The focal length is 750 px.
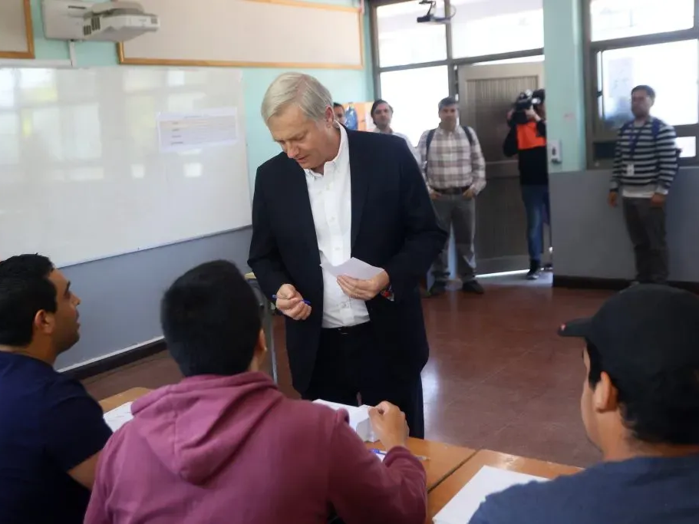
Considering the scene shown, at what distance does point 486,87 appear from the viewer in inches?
281

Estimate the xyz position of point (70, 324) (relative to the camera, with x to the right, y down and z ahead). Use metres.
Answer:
(-0.68, 0.15, 1.81)

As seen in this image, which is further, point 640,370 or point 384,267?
point 384,267

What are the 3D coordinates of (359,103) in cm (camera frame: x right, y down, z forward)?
(9, -150, 710)

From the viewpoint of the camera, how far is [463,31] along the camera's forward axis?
7.17m

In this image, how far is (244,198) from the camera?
239 inches

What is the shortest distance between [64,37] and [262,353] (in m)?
4.05

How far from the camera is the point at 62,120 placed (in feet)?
15.4

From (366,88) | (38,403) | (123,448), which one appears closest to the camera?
(123,448)

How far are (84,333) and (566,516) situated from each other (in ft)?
14.6

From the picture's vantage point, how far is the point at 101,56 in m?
4.98

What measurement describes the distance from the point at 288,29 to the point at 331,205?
4.75 meters

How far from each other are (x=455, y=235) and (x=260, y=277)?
4646mm

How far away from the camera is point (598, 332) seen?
1023 mm

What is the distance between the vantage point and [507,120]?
7.06 metres

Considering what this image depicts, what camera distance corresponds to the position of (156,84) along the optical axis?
17.4ft

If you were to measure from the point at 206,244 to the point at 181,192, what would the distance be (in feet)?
1.59

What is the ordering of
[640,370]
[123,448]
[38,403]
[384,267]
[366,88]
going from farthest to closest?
[366,88] > [384,267] > [38,403] > [123,448] > [640,370]

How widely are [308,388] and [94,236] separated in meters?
3.16

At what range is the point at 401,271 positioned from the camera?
2.11 m

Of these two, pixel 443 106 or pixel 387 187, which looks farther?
pixel 443 106

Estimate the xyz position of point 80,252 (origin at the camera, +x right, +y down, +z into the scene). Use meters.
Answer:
(-1.74, -0.06, 4.84)
